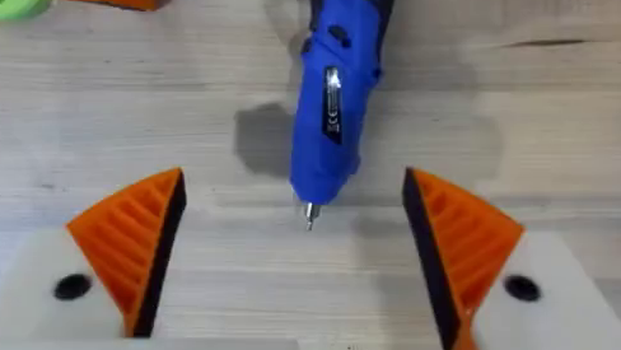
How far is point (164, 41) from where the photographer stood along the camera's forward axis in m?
0.33

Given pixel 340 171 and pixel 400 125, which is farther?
pixel 400 125

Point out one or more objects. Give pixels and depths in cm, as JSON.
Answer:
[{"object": "screwdriver", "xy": [339, 80], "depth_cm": 29.5}]

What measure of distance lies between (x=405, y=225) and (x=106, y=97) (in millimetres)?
249

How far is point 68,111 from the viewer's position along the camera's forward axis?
0.34 metres

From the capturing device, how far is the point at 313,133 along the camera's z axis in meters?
0.30

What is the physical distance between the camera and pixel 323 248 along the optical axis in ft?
1.23

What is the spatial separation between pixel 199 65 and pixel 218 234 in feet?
0.44

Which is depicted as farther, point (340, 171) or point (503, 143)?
point (503, 143)

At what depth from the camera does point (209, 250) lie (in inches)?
14.81

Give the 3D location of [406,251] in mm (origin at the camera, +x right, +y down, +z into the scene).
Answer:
(76, 60, 374)

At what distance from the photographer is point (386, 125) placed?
34.6 cm

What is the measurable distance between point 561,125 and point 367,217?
6.14 inches

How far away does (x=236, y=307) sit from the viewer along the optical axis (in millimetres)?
391

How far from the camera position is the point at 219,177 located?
0.36m

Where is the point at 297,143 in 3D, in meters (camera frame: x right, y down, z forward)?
(-0.009, -0.022, 0.315)

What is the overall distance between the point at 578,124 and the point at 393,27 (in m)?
0.15

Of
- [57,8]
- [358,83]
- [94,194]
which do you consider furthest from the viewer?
[94,194]
